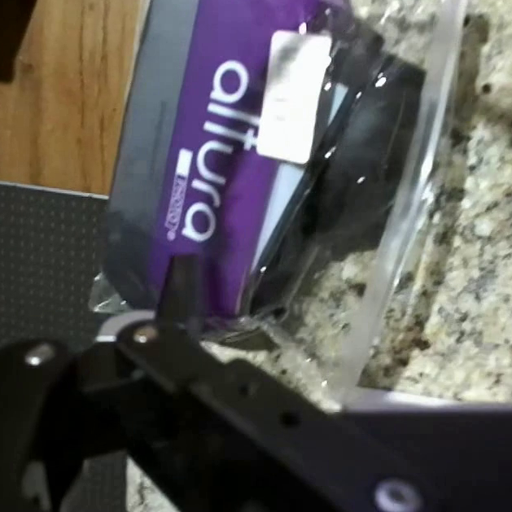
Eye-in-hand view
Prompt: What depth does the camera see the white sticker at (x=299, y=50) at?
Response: Approx. 241 mm.

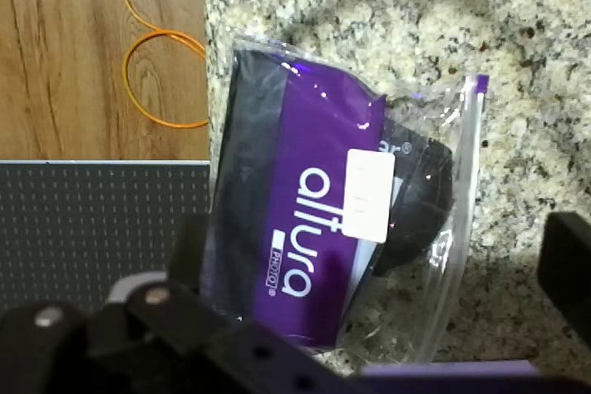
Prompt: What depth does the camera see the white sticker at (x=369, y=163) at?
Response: Approx. 335 mm.

